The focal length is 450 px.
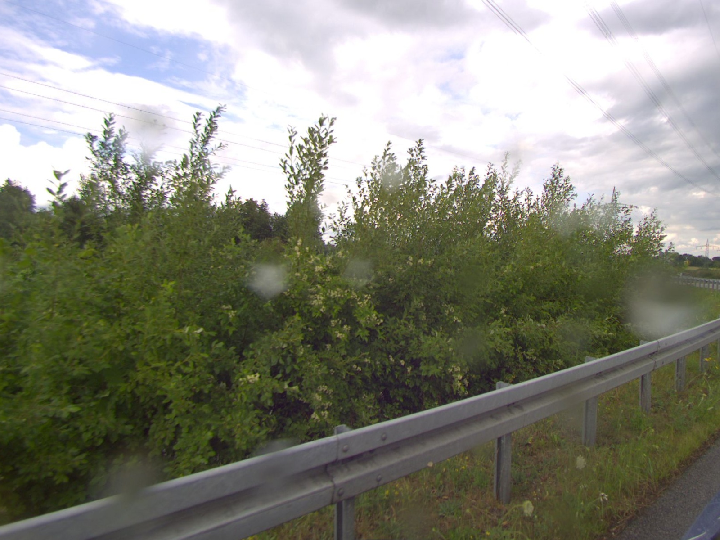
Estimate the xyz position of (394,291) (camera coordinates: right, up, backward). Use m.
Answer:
(0.41, -0.25, -5.28)

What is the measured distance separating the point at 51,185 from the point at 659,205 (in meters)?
10.6

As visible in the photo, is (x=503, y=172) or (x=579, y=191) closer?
(x=503, y=172)

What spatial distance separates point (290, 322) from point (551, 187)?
5.42 m

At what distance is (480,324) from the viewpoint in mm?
5168

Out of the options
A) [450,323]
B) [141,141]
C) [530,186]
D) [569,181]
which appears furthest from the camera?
[569,181]

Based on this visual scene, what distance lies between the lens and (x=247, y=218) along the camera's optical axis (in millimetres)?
6560

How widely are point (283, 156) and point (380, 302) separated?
217cm

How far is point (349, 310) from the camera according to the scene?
4.50 m

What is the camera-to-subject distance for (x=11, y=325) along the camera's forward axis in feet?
12.7

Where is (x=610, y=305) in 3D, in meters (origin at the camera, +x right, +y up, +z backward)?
(5.16, -0.71, -8.98)

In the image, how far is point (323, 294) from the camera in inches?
171

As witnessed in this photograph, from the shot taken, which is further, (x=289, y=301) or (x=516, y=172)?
(x=516, y=172)

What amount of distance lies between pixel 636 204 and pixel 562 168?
6.05 ft

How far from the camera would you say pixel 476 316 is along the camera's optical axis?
610cm

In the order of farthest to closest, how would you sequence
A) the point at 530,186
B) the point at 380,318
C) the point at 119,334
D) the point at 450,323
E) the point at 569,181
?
the point at 569,181 > the point at 530,186 > the point at 450,323 > the point at 380,318 > the point at 119,334

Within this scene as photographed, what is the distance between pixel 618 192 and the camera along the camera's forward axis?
992 cm

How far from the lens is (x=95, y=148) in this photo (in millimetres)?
6228

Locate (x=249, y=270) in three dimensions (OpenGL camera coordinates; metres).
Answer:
(-0.96, 0.00, -3.94)

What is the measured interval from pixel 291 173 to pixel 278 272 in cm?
93

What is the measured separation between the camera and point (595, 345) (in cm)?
822

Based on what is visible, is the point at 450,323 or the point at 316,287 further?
the point at 450,323

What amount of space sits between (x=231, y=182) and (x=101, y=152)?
1.83 metres
